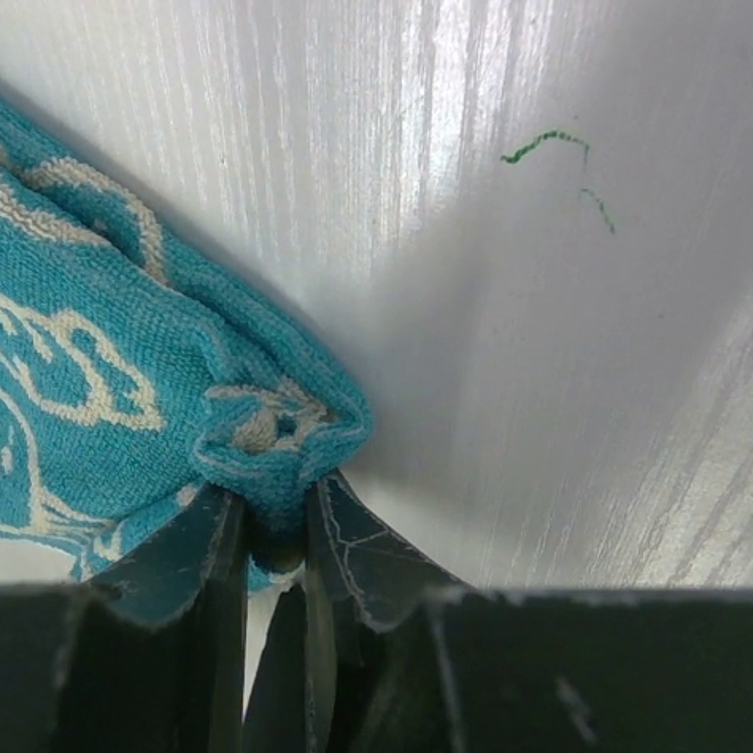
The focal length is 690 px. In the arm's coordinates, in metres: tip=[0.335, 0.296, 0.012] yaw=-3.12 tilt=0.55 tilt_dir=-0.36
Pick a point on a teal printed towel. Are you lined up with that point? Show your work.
Teal printed towel: at (111, 380)
Where the gripper would land: (295, 437)
Gap right in the image ≈ -0.036 m
Gap up in the image ≈ 0.014 m
Image right, in the arm's axes = (cos(yaw), sin(yaw)) = (cos(-3.12), sin(-3.12)) = (-1.000, -0.022)
Image up, in the arm's axes = (-sin(yaw), cos(yaw)) = (0.022, -1.000)
Move = gap right · image right + gap up · image up = -0.036 · (-1.000, -0.022) + 0.014 · (0.022, -1.000) = (0.036, -0.013) m
New position = tip + move = (0.335, 0.296) + (0.036, -0.013) = (0.371, 0.283) m
Distance to move = √(0.036² + (-0.013)²) = 0.038 m
Lined up (within 0.02 m)? 0.038 ≥ 0.02, so no
